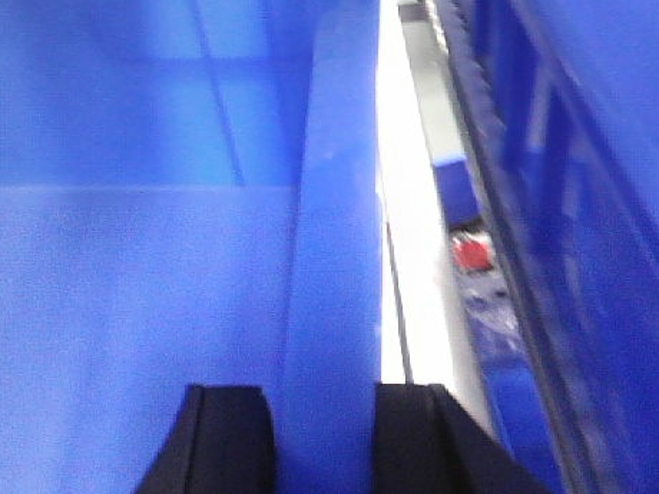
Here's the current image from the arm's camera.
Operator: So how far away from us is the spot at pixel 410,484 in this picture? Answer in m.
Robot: 0.089 metres
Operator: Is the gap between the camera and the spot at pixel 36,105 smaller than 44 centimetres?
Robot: Yes
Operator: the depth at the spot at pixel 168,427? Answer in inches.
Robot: 11.0 inches
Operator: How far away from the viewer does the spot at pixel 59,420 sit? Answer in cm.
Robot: 27.8 centimetres
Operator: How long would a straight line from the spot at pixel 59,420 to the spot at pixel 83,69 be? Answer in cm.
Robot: 14.1 centimetres
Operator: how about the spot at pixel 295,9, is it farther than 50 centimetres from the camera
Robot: No
